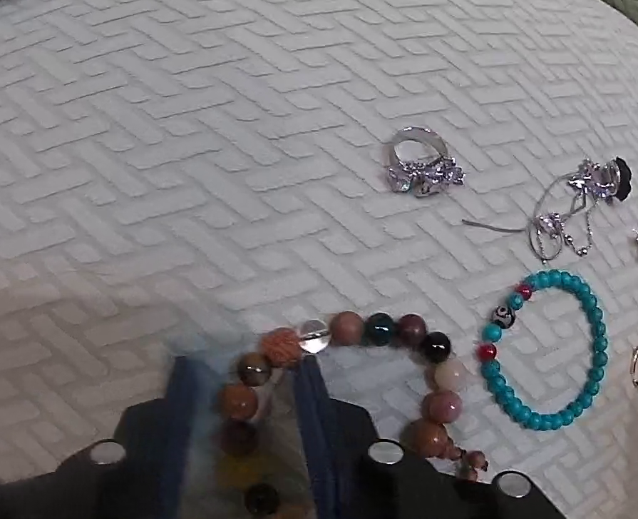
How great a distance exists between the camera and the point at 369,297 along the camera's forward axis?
0.412 feet

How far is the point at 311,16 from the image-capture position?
143 mm

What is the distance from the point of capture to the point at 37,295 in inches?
4.16

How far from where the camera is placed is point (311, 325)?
121 millimetres

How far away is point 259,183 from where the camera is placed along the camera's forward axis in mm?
125

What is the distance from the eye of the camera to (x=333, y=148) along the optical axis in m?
0.132

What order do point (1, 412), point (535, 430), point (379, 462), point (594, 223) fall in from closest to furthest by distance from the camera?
1. point (379, 462)
2. point (1, 412)
3. point (535, 430)
4. point (594, 223)

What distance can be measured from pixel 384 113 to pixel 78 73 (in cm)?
10.4

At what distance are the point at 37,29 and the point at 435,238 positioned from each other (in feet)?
0.523

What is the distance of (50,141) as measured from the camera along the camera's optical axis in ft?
0.376

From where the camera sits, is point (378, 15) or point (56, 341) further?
point (378, 15)

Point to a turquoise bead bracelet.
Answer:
[557,351]

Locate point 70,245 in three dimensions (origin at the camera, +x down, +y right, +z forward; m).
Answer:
(-0.004, -0.070, 0.111)

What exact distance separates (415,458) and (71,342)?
0.093 m

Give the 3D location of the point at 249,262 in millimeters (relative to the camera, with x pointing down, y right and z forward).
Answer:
(1, -19, 121)

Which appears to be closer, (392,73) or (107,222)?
(107,222)

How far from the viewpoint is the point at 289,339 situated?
11.7 cm

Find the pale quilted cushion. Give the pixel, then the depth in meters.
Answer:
[96,157], 0.117 meters

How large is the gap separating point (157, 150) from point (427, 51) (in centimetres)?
10.4
